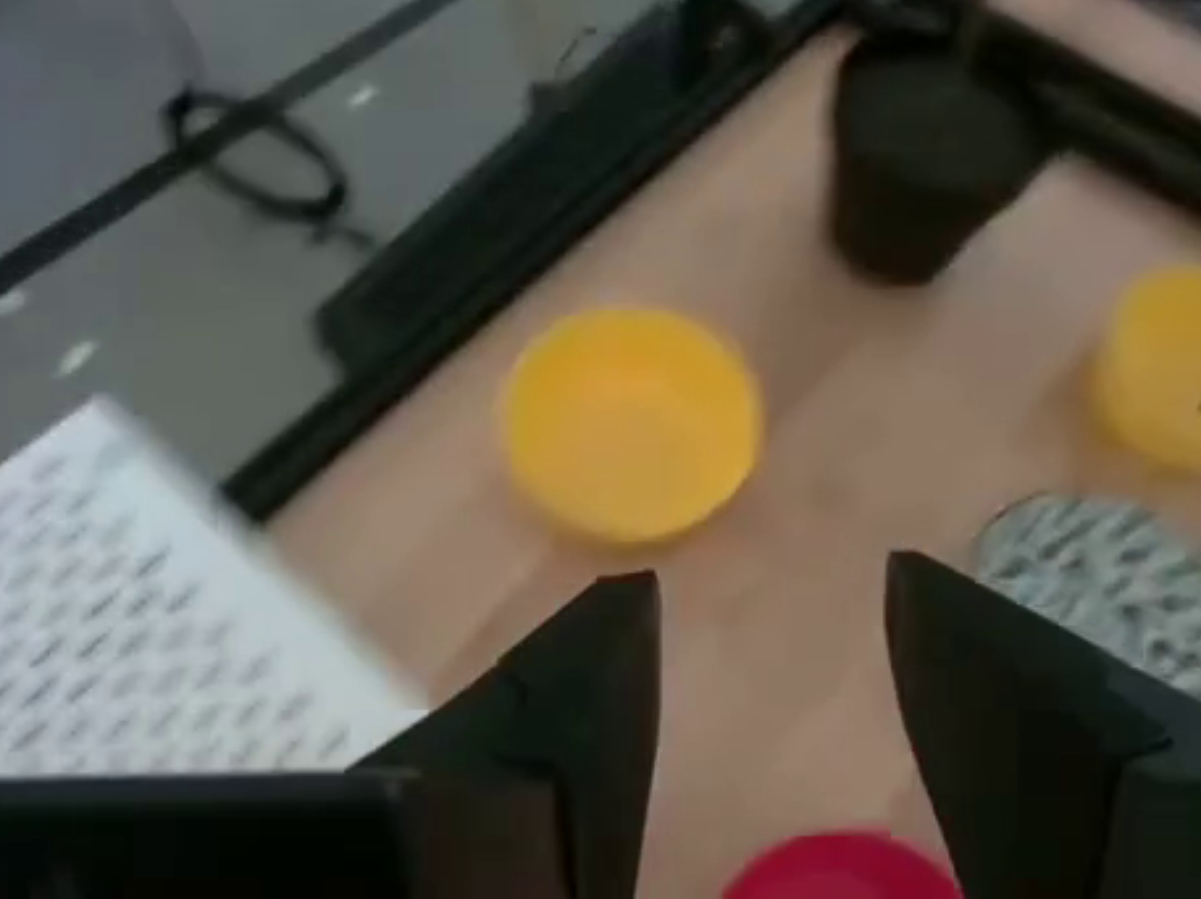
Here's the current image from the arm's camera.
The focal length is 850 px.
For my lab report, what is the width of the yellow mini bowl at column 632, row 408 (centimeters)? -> 11.9 centimeters
